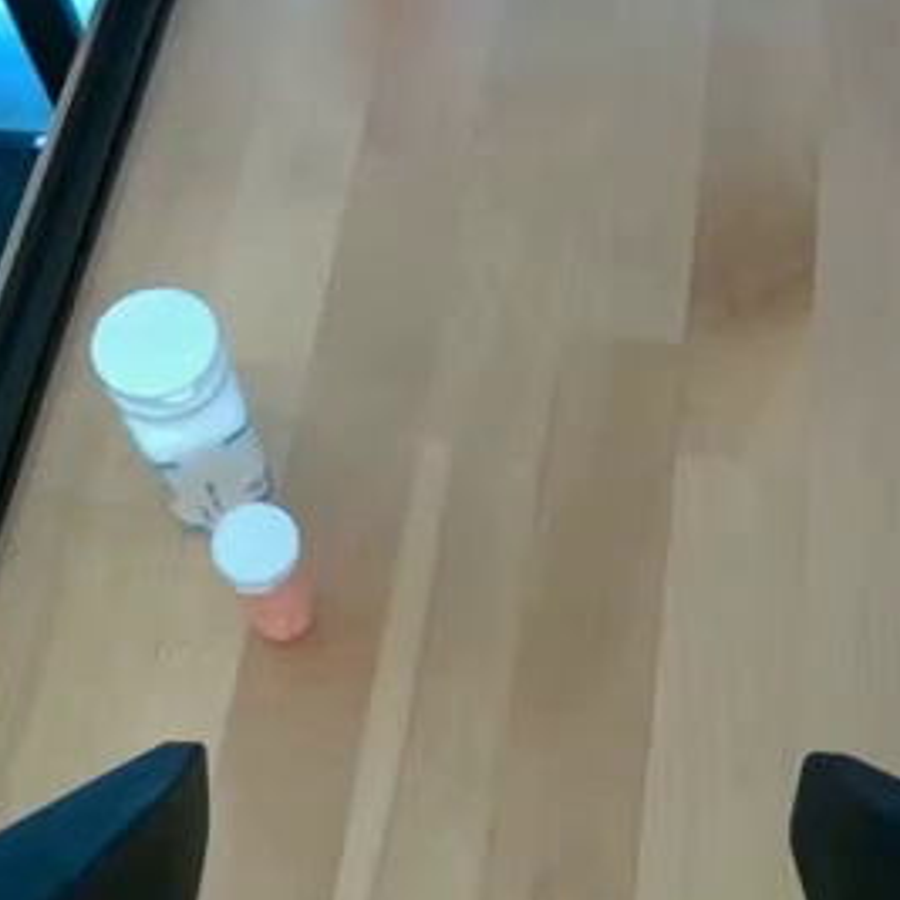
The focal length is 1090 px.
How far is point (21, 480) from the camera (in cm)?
40.8
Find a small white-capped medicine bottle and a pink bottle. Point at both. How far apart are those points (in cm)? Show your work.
Small white-capped medicine bottle: pixel (163, 362), depth ≈ 32.7 cm
Pink bottle: pixel (257, 534), depth ≈ 32.8 cm
Gap in the image plane ≈ 5.9 cm
Depth gap = 32.8 − 32.7 = 0.1 cm
Total distance = √(gap in the image plane² + depth gap²) = √(5.9² + 0.1²) = 5.9 cm
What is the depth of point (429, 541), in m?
0.39
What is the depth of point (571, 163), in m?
0.45
